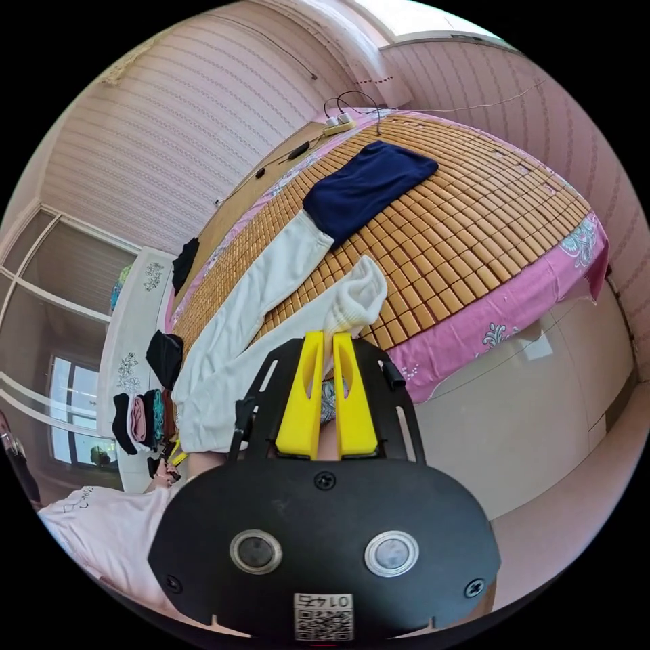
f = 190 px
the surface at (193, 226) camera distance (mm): 1433
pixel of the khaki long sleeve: no khaki long sleeve in view
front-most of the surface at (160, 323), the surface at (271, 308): surface at (271, 308)
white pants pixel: (271, 291)
